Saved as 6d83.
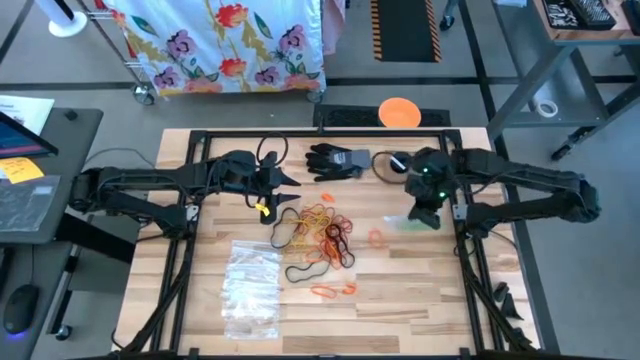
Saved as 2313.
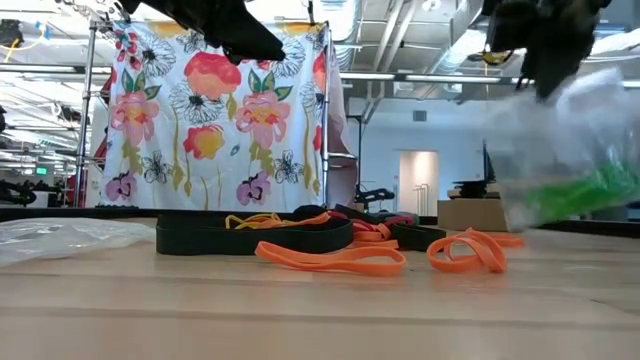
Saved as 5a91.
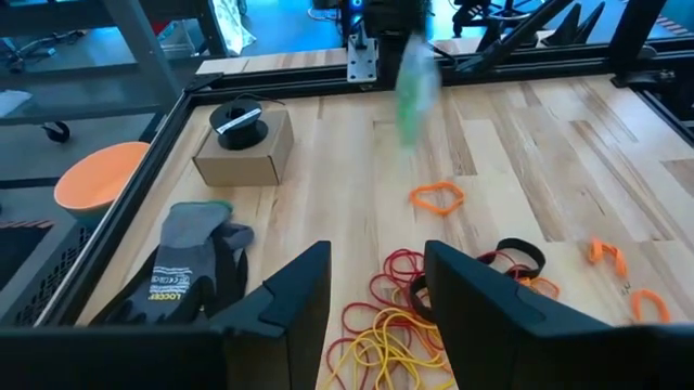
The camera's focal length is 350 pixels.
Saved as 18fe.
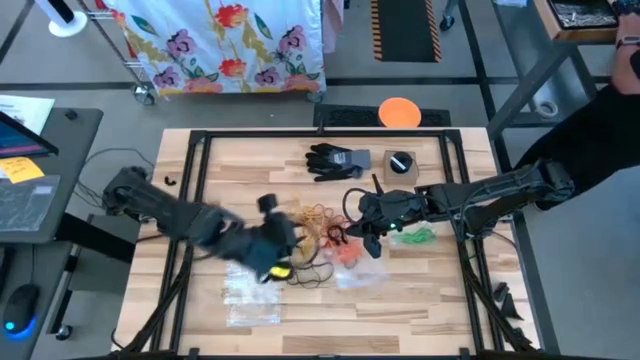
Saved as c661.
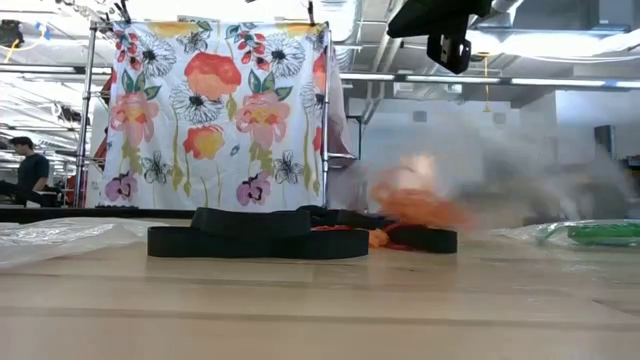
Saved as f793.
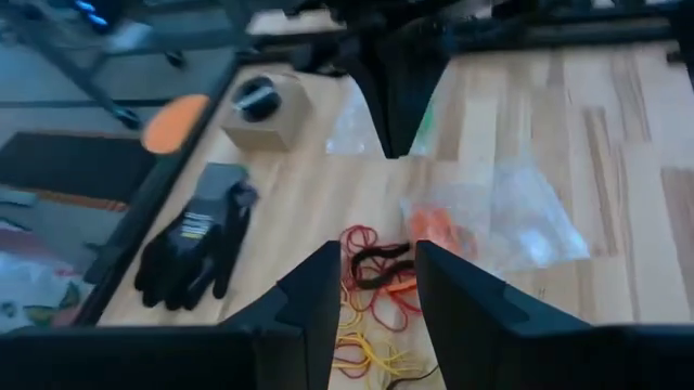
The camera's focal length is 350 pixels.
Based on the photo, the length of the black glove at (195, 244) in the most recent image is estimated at 0.222m.
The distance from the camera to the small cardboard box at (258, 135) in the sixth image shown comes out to 0.544m.
